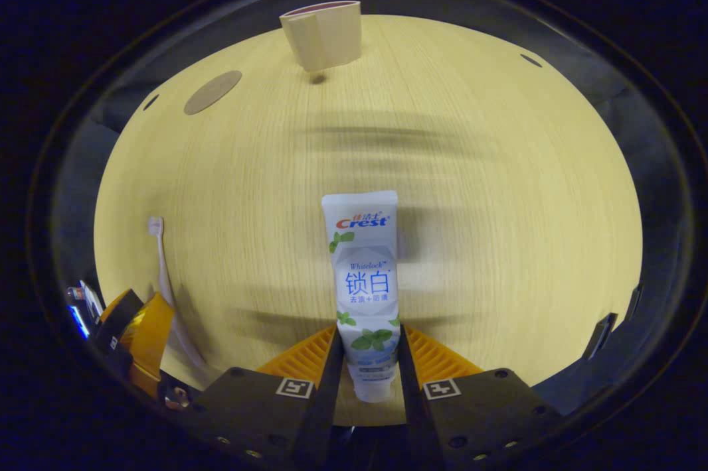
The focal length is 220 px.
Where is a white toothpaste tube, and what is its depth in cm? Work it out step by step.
Pixel: (358, 213)
Opposite edges: (336, 299), (397, 295)
Apparent size = sqrt((397 - 336)**2 + (299 - 295)**2) = 61 px
True size ~ 3.2 cm
Depth = focal length * true size / apparent size = 220 * 3.2 / 61 = 11.5 cm
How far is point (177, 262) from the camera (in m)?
0.13
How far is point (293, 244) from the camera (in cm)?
13.4
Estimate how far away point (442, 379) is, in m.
0.07
